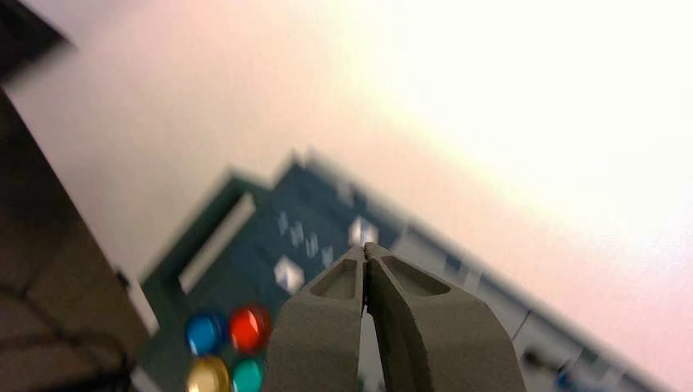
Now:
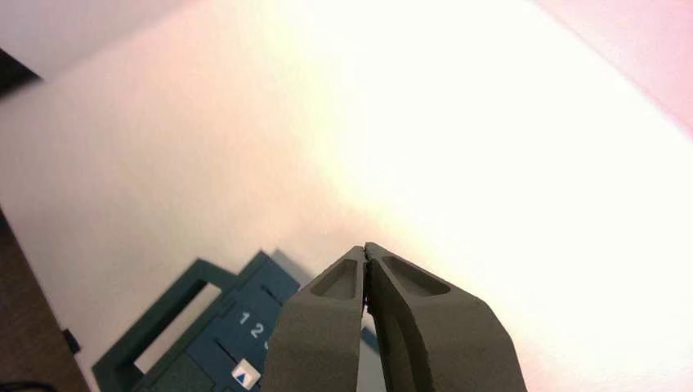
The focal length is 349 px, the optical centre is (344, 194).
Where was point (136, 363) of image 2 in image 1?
[180, 278]
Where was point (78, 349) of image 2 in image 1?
[130, 285]
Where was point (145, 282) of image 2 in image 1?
[186, 218]
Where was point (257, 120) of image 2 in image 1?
[280, 55]
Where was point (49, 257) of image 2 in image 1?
[97, 205]
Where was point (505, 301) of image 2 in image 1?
[564, 202]
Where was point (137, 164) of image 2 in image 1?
[168, 111]
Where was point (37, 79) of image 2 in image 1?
[71, 48]
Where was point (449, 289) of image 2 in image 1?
on the gripper
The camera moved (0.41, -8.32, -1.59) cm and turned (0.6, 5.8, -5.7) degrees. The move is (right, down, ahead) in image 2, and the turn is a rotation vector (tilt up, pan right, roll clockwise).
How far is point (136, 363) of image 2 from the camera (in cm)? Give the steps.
Match in image 1: (180, 278)
Lens distortion: small
With the camera's turn undone = (180, 278) rotated by (-0.6, -5.8, 5.7) degrees = (126, 267)
Shift in y = 267 − 363 = -96 px
Pixels from centre = 267 − 194 = 73 px
Depth = (focal length × move down − pixels from centre × move ahead) ÷ shift = (349 × (-8.32) − 73 × (-1.59)) ÷ (-96) = (-2903.68 − (-116.07)) ÷ (-96) = -2787.61 ÷ (-96) = 29.0 cm
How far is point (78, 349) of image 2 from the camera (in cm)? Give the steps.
Match in image 1: (130, 285)
Lens distortion: small
With the camera's turn undone = (130, 285) rotated by (-0.6, -5.8, 5.7) degrees = (68, 271)
Shift in y = 271 − 349 = -78 px
Pixels from centre = 271 − 194 = 77 px
Depth = (focal length × move down − pixels from centre × move ahead) ÷ shift = (349 × (-8.32) − 77 × (-1.59)) ÷ (-78) = (-2903.68 − (-122.43)) ÷ (-78) = -2781.25 ÷ (-78) = 35.7 cm
